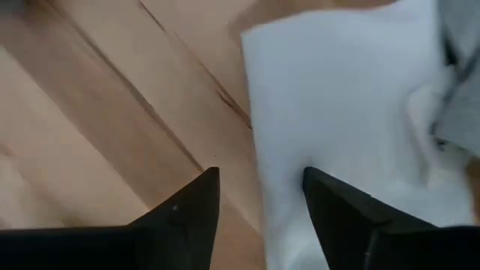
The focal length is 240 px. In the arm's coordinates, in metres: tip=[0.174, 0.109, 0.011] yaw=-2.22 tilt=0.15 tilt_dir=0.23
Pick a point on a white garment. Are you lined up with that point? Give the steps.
White garment: at (338, 97)
Where the gripper would land: (269, 170)
Error right in the picture ≈ 0.030 m
Error up in the picture ≈ 0.035 m
Picture right, in the arm's axes = (cos(yaw), sin(yaw)) = (cos(-2.22), sin(-2.22)) = (-0.605, -0.797)
Picture up, in the arm's axes = (-sin(yaw), cos(yaw)) = (0.797, -0.605)
Move = error right × picture right + error up × picture up = 0.030 × (-0.605, -0.797) + 0.035 × (0.797, -0.605) = (0.010, -0.045) m
Target = tip + move = (0.174, 0.109) + (0.010, -0.045) = (0.184, 0.064) m
Length of the move = √(0.010² + (-0.045)²) = 0.046 m
Lined up (within 0.02 m)? 0.046 ≥ 0.02, so no
